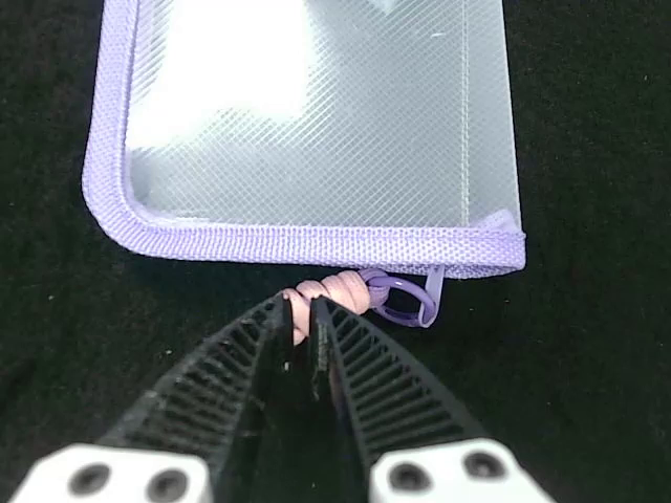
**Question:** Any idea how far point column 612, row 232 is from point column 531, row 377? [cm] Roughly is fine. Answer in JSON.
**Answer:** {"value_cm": 7}

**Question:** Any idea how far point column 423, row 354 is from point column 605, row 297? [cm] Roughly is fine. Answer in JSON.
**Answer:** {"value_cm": 7}

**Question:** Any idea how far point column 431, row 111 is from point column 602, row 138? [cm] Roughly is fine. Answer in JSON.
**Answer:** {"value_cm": 7}

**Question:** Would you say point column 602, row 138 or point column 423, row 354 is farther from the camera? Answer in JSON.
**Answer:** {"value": "point column 602, row 138"}

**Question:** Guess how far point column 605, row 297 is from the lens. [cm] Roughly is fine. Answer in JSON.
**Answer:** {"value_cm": 18}

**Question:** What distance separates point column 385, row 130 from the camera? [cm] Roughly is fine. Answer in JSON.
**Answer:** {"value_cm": 17}

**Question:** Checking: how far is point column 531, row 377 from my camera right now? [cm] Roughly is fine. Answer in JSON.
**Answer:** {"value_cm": 17}

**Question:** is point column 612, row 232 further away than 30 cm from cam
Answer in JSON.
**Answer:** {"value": false}

